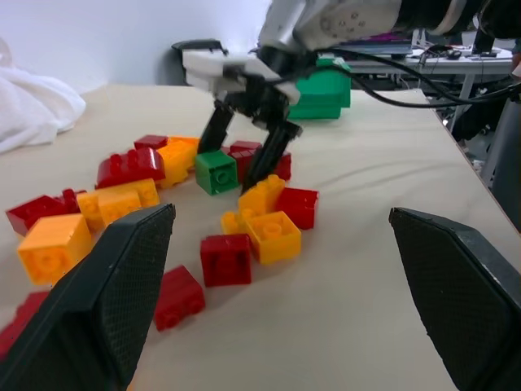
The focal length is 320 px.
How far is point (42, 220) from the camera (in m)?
0.228
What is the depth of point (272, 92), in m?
0.272
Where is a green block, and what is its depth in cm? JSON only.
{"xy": [216, 169], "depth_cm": 30.7}
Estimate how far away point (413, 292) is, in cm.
8.8
